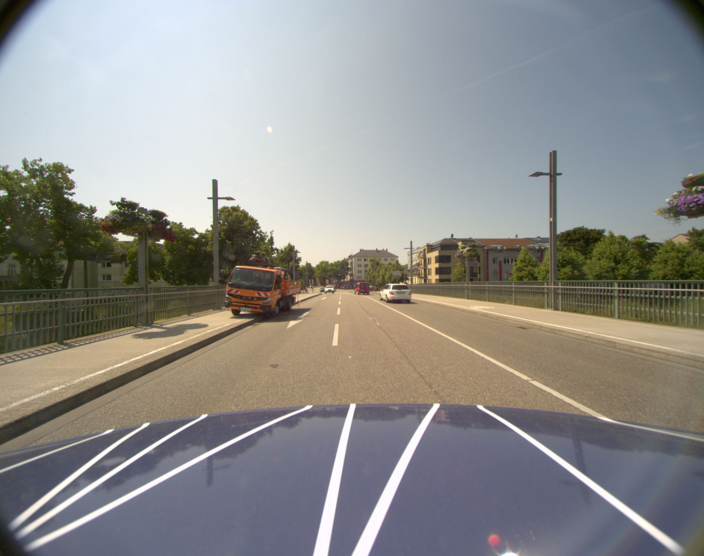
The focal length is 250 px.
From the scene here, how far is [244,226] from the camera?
4033 centimetres

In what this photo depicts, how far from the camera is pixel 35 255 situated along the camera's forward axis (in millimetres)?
32111

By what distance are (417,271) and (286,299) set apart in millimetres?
62867

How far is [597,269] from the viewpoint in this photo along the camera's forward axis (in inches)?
1376

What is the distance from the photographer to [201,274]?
43945 millimetres

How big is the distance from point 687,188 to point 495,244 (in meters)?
57.4

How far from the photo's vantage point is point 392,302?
1692cm

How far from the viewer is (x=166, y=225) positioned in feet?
29.8

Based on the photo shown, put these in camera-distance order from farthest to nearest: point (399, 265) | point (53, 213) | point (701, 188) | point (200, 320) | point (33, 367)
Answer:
point (399, 265) > point (53, 213) > point (200, 320) > point (701, 188) > point (33, 367)

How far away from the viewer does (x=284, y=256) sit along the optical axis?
4509 centimetres

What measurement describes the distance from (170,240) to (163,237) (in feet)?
0.76

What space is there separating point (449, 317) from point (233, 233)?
41.0 m

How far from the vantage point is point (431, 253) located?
60.3m

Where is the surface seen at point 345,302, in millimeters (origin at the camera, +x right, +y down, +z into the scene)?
(-640, 1768, 20430)

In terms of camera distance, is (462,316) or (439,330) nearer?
(439,330)

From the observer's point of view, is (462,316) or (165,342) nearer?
(165,342)

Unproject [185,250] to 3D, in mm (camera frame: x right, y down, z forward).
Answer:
(-27217, -4789, 39978)

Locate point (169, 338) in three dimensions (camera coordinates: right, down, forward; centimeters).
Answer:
(-533, 166, 717)

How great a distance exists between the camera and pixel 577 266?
33615 millimetres

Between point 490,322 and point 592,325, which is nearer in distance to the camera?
point 592,325

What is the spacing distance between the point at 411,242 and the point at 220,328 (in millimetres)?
28196

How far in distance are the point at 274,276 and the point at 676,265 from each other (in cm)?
5091

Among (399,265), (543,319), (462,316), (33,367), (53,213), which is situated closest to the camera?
(33,367)
